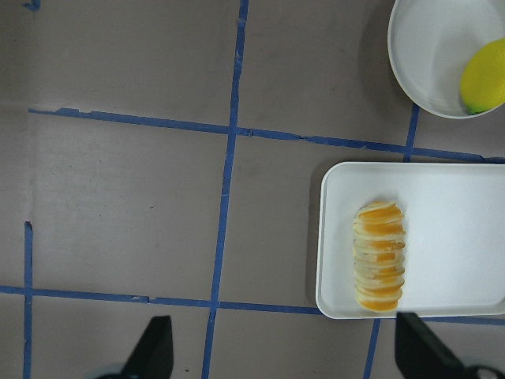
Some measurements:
How far left or right of the fingertips is the white tray at (451, 204) in millimeters? Use signs: + is right.
Answer:
264
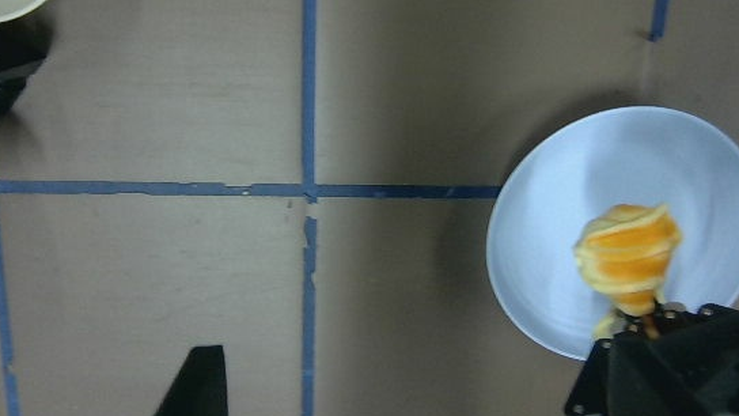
How far left or right of the fingertips is the plate at (629, 155) in millimeters? Count right as positive.
Answer:
189
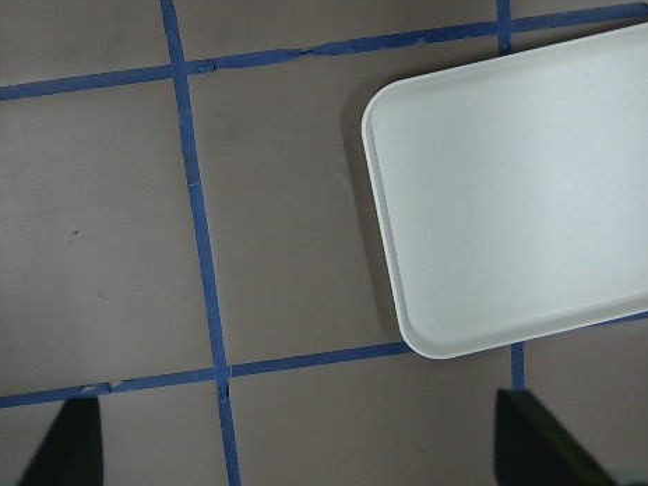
How far left or right of the fingertips is the white tray at (529, 172) in millimeters? Use signs: + is right.
Answer:
203
